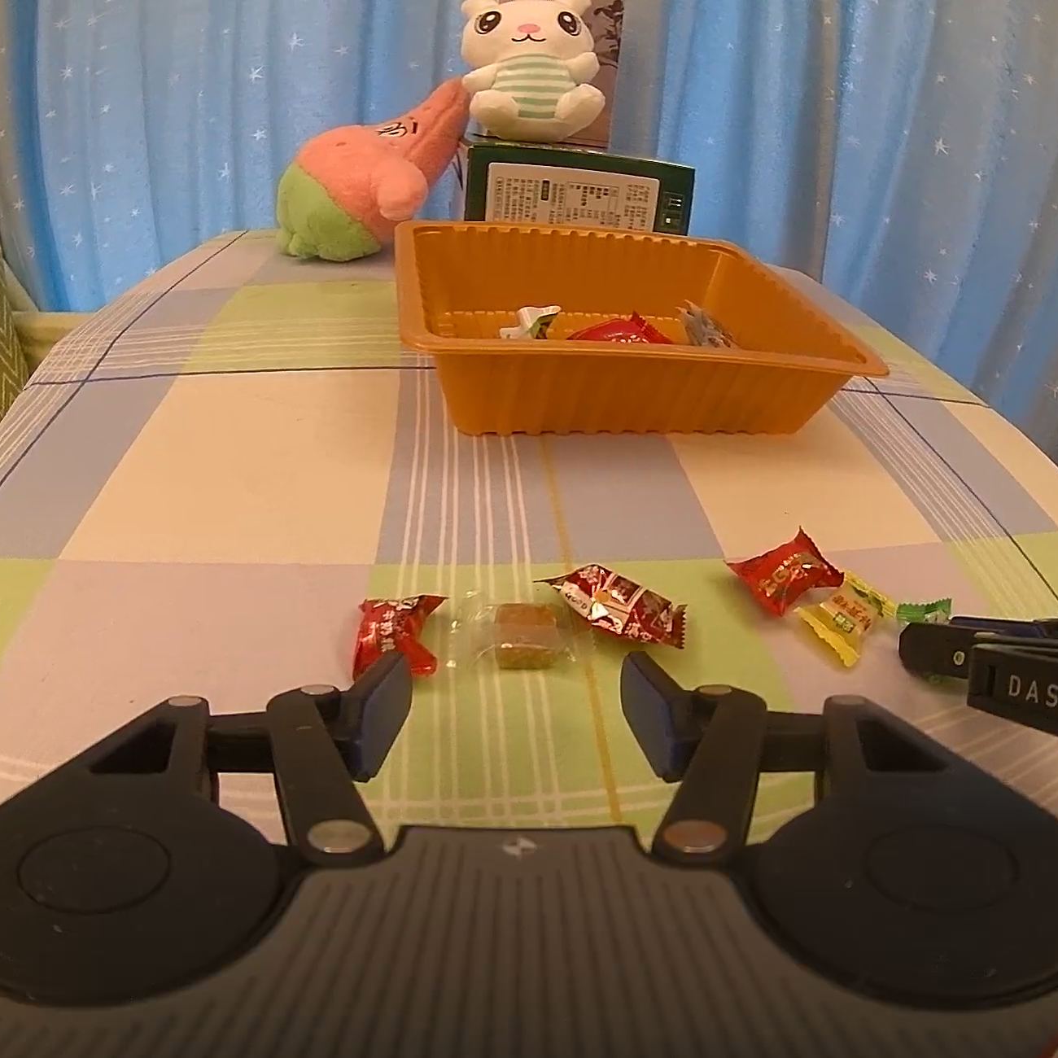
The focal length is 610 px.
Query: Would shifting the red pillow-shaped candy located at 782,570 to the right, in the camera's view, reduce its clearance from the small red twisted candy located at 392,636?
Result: no
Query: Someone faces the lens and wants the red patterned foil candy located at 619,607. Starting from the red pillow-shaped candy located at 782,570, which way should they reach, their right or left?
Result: right
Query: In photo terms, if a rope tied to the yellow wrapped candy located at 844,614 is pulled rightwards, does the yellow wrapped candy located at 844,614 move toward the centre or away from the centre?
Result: away from the centre
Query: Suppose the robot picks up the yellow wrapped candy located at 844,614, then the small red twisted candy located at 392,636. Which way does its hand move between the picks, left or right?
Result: left
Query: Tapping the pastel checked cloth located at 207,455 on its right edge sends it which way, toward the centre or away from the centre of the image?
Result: away from the centre
